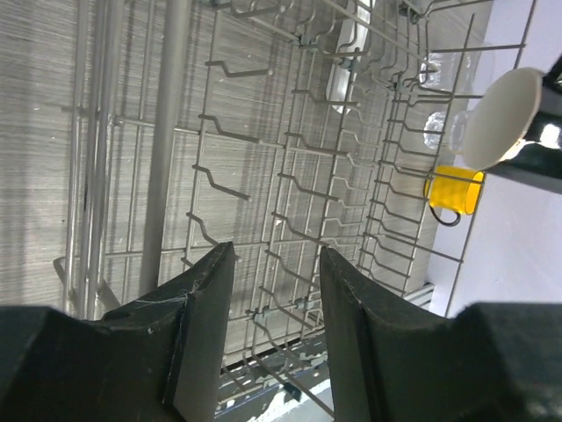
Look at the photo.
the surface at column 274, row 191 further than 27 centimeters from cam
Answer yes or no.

yes

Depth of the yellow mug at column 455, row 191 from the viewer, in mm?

Around 654 millimeters.

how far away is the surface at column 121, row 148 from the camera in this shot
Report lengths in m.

I'd say 0.291 meters.

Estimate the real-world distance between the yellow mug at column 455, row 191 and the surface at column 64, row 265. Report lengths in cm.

Around 63.9 centimeters, point to point.

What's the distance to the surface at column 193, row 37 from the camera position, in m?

Its depth is about 0.308 meters.

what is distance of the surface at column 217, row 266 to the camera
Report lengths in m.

0.113 meters from the camera.

